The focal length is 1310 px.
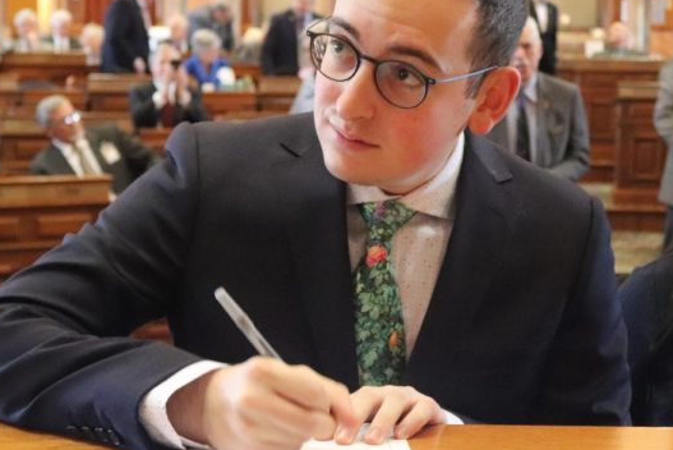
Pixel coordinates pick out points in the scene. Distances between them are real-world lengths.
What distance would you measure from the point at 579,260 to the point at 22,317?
0.75 meters

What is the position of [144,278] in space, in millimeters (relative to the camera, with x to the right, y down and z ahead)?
(-262, 72, 1798)

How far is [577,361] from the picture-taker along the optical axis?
5.99 feet

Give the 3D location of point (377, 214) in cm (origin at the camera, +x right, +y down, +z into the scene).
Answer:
(6, -1, 180)

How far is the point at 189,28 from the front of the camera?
14.6m

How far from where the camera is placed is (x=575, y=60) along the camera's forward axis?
1189cm

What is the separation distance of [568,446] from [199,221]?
0.63 metres

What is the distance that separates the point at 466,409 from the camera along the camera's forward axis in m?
1.77

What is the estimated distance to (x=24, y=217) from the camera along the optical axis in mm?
5835

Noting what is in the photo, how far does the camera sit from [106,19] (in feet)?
35.5

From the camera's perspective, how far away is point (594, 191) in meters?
10.7

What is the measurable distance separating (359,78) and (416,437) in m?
0.42

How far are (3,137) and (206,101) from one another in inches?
84.4

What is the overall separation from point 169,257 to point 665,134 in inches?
188

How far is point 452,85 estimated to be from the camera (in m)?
1.59

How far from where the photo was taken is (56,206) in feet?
19.4

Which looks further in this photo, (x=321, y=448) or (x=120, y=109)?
(x=120, y=109)

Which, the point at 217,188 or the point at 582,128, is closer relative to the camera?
the point at 217,188

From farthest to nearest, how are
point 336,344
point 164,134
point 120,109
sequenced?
point 120,109 > point 164,134 > point 336,344

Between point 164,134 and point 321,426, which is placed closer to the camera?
point 321,426

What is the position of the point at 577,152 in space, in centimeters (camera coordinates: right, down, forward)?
(107, -32, 584)

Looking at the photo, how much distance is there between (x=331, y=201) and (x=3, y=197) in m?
4.26

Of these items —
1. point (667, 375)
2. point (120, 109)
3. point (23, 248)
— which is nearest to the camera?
point (667, 375)
